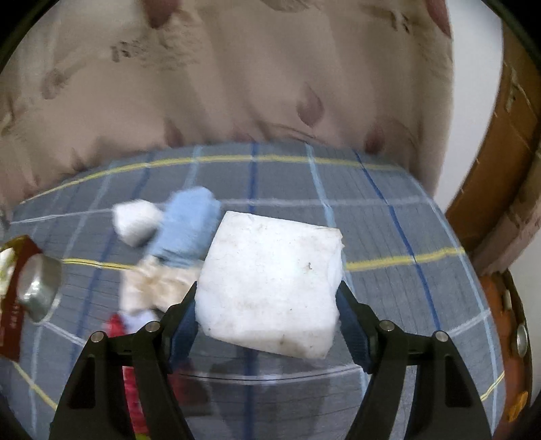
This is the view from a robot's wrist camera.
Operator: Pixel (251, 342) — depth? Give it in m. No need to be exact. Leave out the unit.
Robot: 0.08
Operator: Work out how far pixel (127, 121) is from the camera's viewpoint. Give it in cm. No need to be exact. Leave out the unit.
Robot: 31
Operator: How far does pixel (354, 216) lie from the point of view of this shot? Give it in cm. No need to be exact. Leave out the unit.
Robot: 27
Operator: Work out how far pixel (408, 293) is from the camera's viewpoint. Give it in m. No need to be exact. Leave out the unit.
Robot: 0.19
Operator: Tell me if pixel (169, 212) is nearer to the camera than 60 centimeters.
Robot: Yes
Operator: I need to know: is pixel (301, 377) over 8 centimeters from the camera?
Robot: Yes
